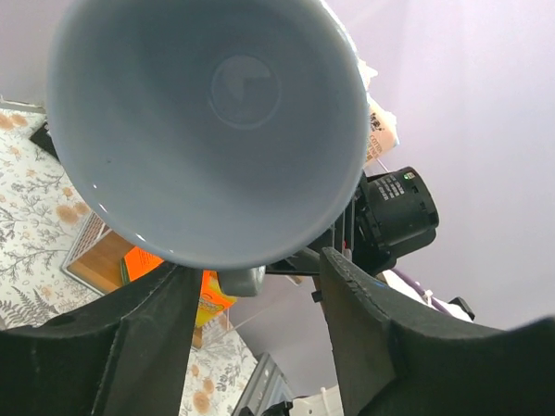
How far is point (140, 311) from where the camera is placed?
0.260 ft

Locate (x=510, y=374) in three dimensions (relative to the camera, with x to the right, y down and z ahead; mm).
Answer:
(26, 19, 41)

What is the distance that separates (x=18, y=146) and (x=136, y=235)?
66.5cm

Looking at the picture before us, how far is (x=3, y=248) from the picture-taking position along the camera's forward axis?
48.5cm

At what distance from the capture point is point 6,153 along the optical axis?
58.3 cm

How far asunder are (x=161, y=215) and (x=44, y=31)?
676 millimetres

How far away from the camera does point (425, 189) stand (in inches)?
11.30

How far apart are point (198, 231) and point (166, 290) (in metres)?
0.025

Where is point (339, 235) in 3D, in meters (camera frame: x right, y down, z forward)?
(0.038, 0.017, 0.227)

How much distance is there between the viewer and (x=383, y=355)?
73 millimetres

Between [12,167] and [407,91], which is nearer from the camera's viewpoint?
[12,167]

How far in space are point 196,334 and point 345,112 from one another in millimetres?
684

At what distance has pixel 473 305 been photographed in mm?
796

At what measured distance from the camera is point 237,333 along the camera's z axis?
852 millimetres

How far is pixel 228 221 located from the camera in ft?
0.397

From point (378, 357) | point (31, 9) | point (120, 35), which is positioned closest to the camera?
point (378, 357)

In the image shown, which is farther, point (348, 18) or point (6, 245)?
point (348, 18)

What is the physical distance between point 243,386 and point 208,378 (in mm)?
105

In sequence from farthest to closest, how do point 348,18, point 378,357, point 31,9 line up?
point 348,18 → point 31,9 → point 378,357

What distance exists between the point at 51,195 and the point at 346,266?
651 mm

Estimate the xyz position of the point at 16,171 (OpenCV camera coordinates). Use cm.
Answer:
(-43.3, -6.0, 58.0)

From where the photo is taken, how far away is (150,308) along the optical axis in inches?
3.29
